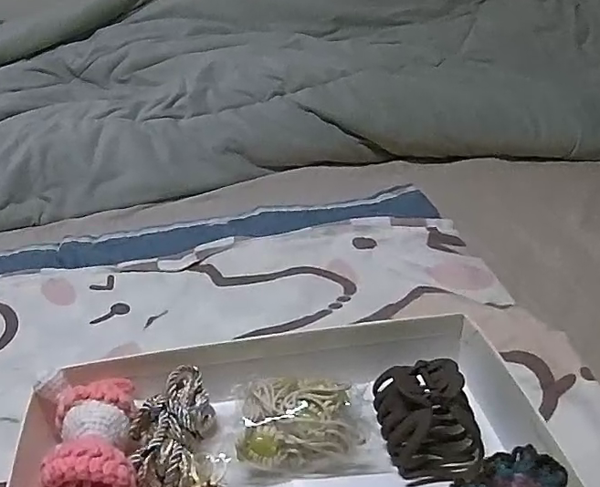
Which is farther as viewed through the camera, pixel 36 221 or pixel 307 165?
pixel 307 165

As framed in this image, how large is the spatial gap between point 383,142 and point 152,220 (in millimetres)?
330

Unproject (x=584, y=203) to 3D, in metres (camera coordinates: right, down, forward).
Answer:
(0.362, -0.065, 0.823)

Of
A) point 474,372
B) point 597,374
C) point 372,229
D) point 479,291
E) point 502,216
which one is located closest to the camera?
point 474,372

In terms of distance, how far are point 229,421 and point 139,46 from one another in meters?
0.76

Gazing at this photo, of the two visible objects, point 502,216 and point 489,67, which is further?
point 489,67

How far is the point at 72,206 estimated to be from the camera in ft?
2.69

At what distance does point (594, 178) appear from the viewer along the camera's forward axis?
35.38 inches

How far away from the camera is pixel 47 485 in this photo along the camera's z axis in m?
0.36

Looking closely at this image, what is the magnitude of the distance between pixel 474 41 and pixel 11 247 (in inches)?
29.95

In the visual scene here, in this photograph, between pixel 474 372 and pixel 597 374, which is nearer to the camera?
pixel 474 372

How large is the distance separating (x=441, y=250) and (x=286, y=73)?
0.38 metres

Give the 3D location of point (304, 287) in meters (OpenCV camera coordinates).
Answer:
(0.004, 0.040, 0.619)

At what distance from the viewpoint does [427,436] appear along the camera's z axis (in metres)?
0.40

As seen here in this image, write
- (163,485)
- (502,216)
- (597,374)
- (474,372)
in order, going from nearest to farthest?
(163,485) < (474,372) < (597,374) < (502,216)

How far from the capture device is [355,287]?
61.6 cm

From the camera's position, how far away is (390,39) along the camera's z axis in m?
1.05

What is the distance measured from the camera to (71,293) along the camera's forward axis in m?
0.62

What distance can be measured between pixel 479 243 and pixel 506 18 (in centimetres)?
56.8

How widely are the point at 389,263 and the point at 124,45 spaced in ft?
2.07

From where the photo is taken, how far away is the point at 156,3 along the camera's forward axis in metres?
1.12

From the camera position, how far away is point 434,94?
92.8 centimetres

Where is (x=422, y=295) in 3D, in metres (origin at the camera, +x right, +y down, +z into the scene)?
(0.106, 0.043, 0.584)
